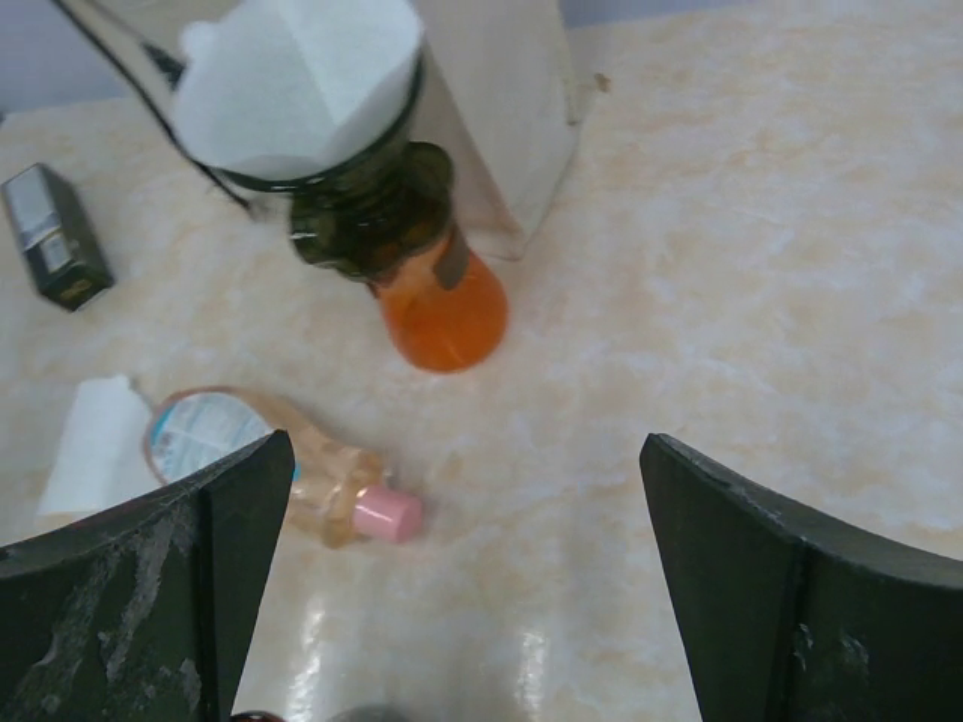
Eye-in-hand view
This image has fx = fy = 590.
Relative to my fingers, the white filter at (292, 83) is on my left.
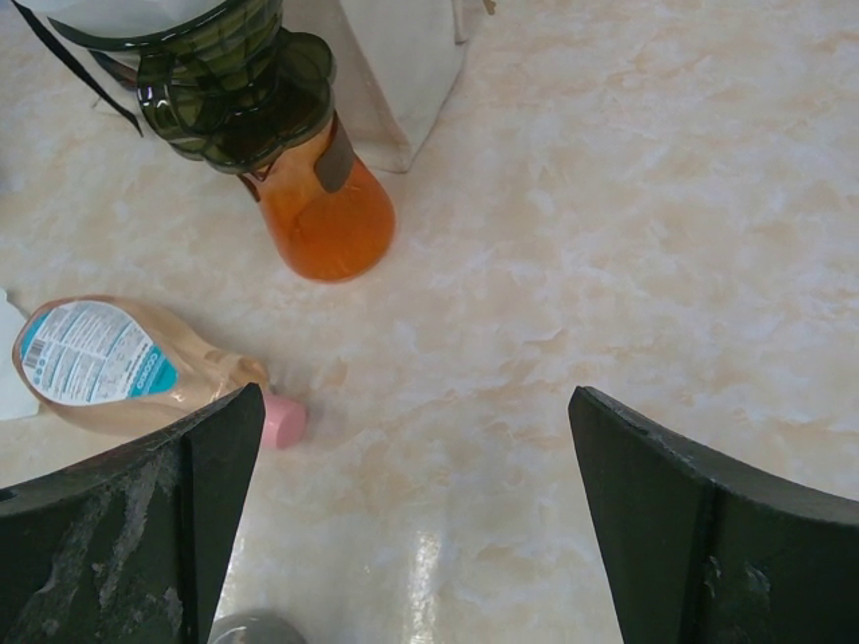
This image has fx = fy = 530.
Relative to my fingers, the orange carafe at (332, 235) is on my left.
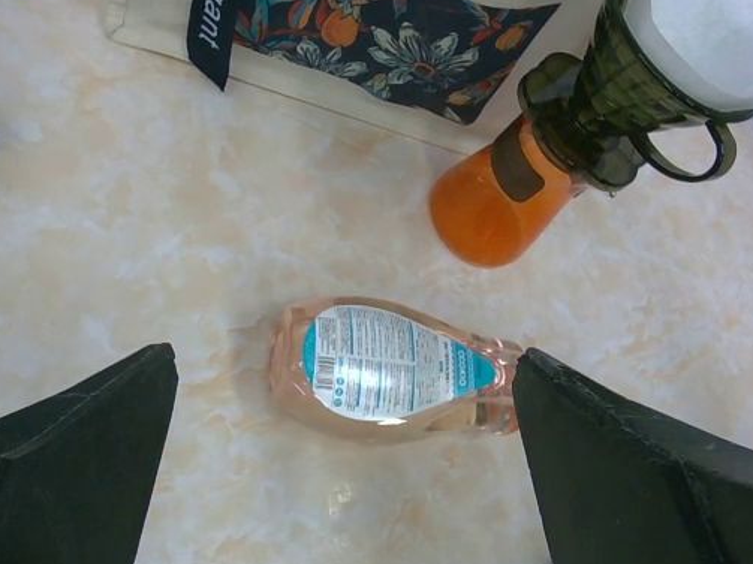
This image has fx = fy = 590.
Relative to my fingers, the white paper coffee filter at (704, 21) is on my right.
